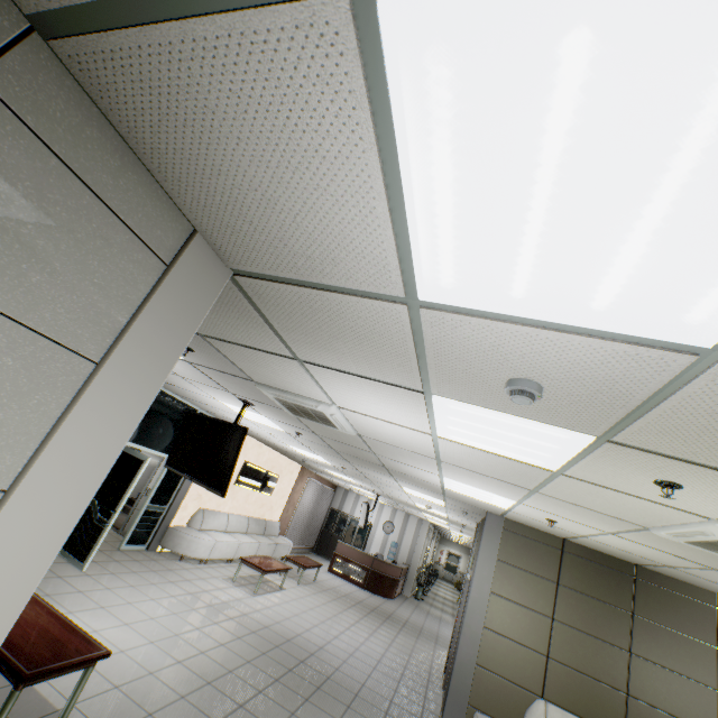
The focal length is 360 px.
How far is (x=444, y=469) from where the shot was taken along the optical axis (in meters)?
4.42

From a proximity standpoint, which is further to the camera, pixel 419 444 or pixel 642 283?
pixel 419 444

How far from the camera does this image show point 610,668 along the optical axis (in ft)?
16.8

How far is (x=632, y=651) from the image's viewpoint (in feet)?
16.9

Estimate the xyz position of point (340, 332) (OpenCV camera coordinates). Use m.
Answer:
(-0.10, -0.15, 2.01)

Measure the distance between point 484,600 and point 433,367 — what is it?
18.5ft

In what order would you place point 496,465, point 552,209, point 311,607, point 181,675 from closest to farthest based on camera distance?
point 552,209 → point 496,465 → point 181,675 → point 311,607

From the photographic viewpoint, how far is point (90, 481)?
1414 mm

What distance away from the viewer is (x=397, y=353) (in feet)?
6.52

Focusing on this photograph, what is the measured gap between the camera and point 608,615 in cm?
538

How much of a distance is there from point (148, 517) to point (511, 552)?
7.65m

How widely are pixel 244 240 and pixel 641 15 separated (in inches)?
53.4

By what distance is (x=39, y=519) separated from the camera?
128cm

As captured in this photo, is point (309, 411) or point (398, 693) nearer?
point (309, 411)

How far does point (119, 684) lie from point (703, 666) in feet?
24.2

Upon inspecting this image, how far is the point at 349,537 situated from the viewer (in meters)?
17.2

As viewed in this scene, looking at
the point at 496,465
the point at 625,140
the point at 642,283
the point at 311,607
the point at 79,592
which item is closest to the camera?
the point at 625,140

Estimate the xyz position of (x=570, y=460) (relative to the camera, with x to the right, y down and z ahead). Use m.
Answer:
(1.49, 0.72, 2.54)

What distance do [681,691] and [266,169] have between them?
7854 millimetres

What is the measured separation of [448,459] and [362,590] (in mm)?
12288

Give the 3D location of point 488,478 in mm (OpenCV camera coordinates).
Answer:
(1432, 1321, 3969)

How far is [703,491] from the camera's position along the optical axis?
2.14 meters

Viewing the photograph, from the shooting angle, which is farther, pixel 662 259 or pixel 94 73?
pixel 94 73
